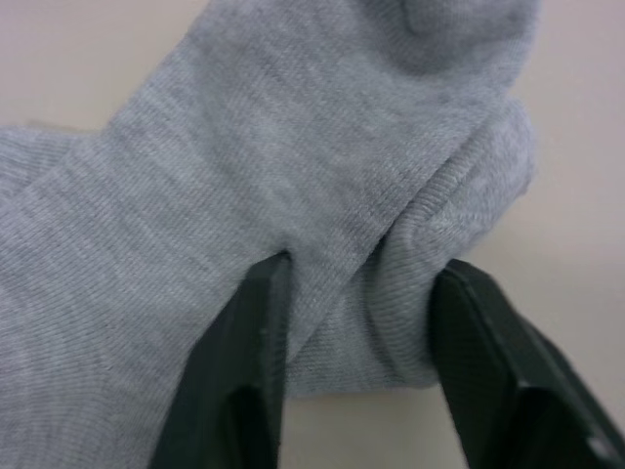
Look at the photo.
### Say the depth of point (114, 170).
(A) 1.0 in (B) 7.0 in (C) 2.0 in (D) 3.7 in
D

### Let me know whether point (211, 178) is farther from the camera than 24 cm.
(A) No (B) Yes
A

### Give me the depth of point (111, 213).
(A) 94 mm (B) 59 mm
A

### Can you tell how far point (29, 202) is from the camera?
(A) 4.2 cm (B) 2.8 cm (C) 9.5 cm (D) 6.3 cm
C

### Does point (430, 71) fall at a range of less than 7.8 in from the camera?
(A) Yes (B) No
A

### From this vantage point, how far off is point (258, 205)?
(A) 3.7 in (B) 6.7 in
A

